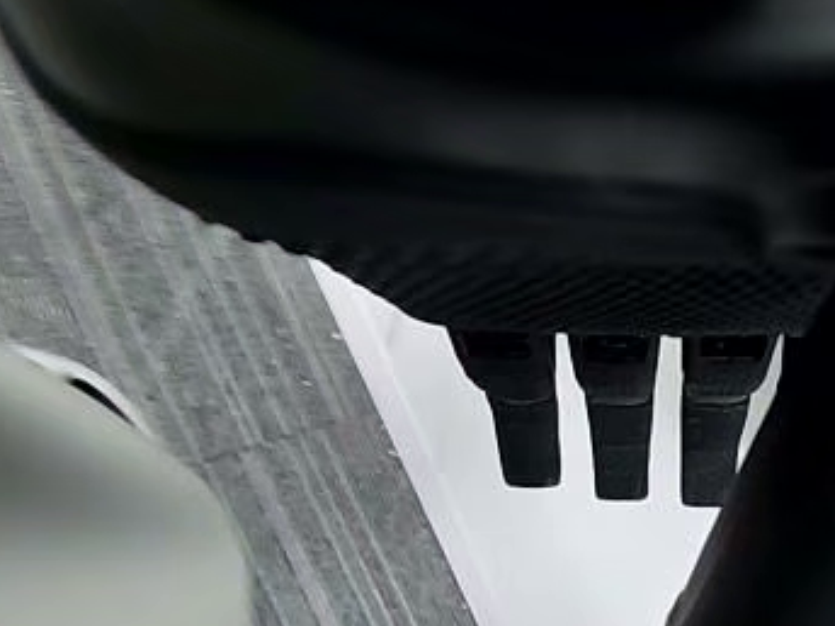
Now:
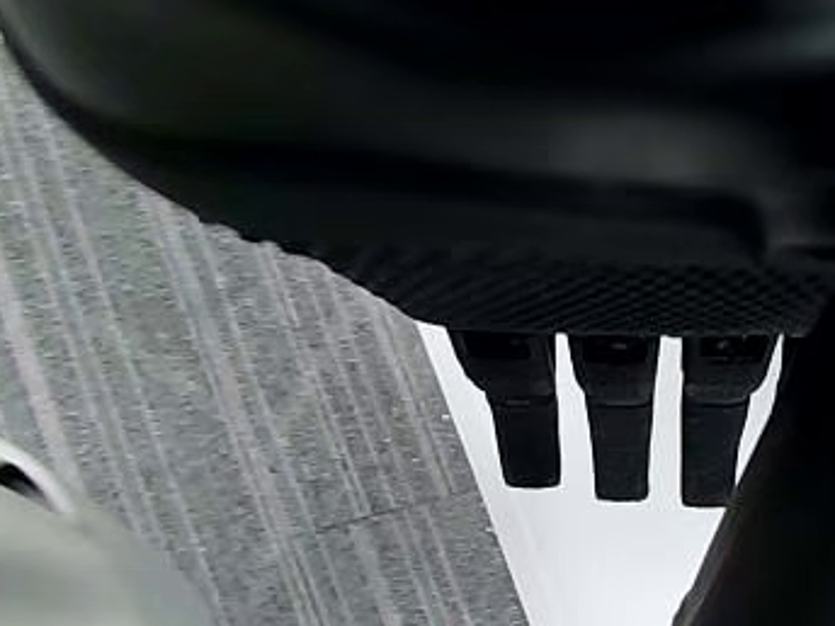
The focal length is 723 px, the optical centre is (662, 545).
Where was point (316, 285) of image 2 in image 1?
hidden
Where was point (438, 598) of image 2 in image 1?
[342, 524]
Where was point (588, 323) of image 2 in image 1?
on the gripper
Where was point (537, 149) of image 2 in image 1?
on the gripper
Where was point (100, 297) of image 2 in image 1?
out of view
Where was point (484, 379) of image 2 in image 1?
on the gripper
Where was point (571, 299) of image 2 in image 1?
on the gripper
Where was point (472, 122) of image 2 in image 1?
on the gripper
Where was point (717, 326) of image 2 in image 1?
on the gripper
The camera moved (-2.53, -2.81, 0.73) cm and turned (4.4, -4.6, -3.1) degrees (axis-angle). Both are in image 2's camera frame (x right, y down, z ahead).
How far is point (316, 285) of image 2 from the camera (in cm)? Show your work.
Same point in image 1: hidden, so can't triangulate
Depth ≈ 64.2 cm
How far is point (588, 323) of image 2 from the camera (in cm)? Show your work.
Same point in image 1: it moves with the camera, so can't triangulate
Depth ≈ 8.1 cm
